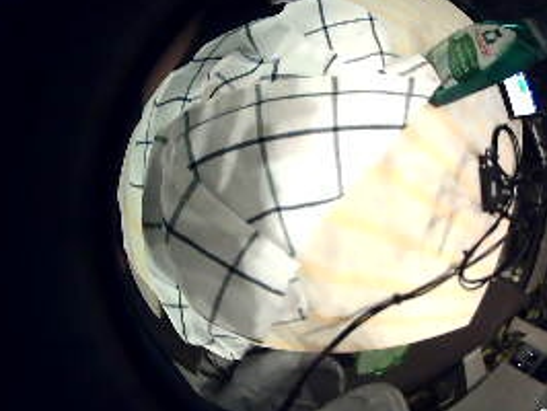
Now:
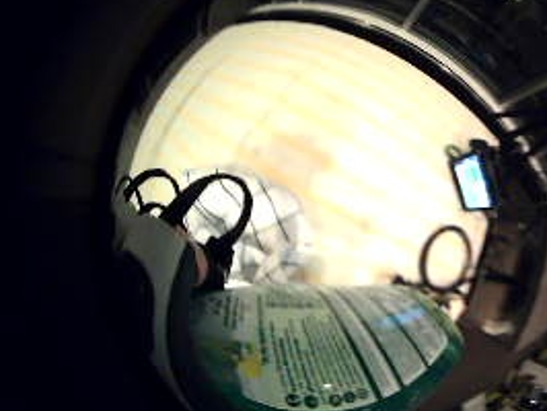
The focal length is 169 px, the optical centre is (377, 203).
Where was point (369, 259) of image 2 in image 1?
[468, 127]
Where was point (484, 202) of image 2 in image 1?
[529, 108]
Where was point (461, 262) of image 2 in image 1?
[514, 160]
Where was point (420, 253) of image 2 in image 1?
[494, 137]
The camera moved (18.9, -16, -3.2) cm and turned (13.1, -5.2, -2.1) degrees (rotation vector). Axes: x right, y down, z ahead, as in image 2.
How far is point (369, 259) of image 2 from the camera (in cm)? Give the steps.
Same point in image 1: (468, 127)
Lens distortion: too large to triangulate
Depth ~ 27.4 cm
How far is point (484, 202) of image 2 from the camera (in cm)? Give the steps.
Same point in image 1: (529, 108)
Lens distortion: too large to triangulate
Depth ~ 29.3 cm
